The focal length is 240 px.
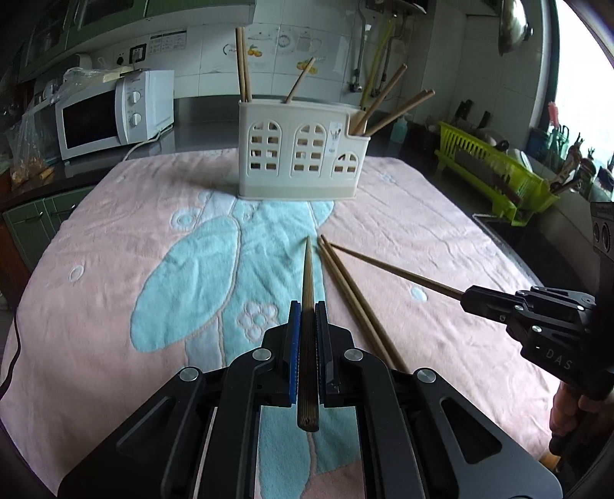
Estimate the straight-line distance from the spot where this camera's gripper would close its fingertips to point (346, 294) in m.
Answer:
0.104

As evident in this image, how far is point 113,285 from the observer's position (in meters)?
0.184

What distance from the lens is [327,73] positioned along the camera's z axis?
88.9 cm

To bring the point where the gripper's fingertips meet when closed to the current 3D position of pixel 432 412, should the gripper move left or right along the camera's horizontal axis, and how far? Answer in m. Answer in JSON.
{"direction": "right", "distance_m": 0.037}

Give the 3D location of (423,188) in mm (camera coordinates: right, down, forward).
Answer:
(273, -142, 505)

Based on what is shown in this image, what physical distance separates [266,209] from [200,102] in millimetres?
880

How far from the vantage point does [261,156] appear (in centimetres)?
30.8

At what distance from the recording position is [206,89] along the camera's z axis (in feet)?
2.633

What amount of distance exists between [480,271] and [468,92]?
108.8 centimetres

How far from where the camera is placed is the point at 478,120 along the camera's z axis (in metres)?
0.788

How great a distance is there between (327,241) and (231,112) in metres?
0.929

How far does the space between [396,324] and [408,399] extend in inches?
6.14

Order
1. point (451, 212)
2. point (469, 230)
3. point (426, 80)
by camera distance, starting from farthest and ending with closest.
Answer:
point (426, 80), point (451, 212), point (469, 230)

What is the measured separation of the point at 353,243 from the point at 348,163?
13.4 centimetres

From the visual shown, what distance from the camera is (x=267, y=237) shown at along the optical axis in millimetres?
281

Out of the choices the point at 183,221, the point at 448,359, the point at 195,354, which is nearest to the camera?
the point at 195,354

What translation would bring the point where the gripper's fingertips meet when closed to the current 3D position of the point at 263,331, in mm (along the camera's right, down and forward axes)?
(-39, 36, 60)

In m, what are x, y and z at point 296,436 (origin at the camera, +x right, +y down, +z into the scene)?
(-0.009, 0.130, 0.125)

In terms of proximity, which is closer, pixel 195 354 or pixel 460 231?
pixel 195 354

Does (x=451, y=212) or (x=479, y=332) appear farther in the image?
(x=451, y=212)

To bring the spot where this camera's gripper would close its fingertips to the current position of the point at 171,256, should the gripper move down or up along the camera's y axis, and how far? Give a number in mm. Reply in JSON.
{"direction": "up", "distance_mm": 26}

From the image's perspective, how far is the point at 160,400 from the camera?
2.05 inches

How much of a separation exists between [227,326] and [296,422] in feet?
0.319

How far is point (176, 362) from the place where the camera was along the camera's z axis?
14.9cm

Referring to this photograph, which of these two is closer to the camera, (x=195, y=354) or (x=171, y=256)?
(x=195, y=354)

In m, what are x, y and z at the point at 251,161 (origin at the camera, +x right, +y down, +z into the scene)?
(-0.081, -0.122, 0.311)

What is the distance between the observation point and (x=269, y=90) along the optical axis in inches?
35.03
